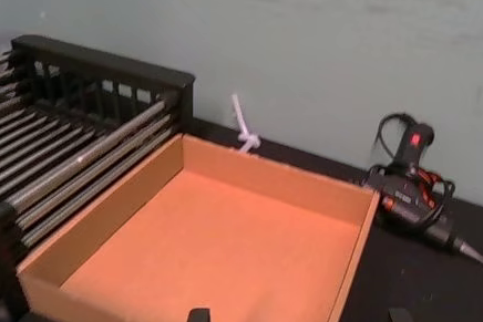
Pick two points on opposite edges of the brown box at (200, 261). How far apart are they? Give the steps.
Real span ≈ 20.0 cm
Edge pixels: (74, 218), (341, 310)
Apparent span = sqrt((341 - 74)^2 + (310 - 218)^2) = 282 px
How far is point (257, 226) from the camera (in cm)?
38.4
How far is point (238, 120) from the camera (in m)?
0.502
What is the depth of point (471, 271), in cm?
36.6
